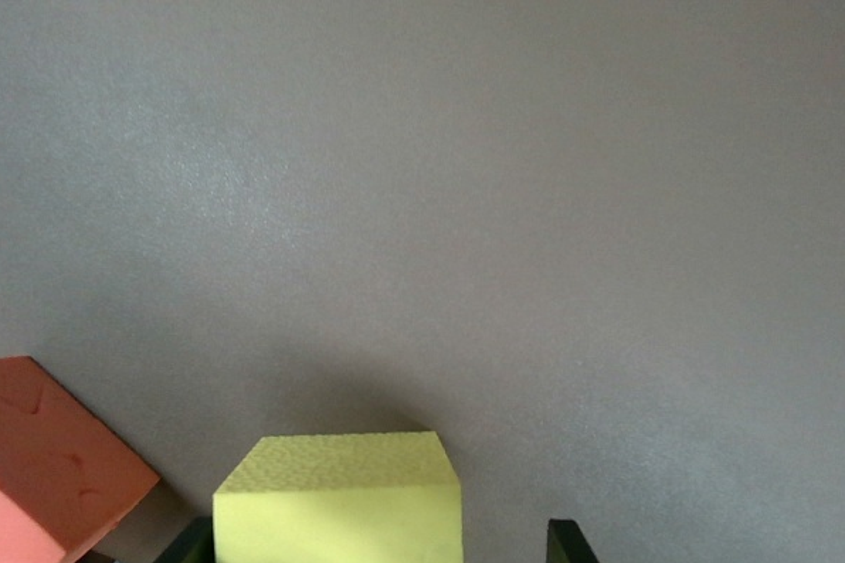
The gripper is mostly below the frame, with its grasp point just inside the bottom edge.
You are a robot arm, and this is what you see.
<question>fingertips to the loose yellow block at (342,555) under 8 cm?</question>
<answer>yes</answer>
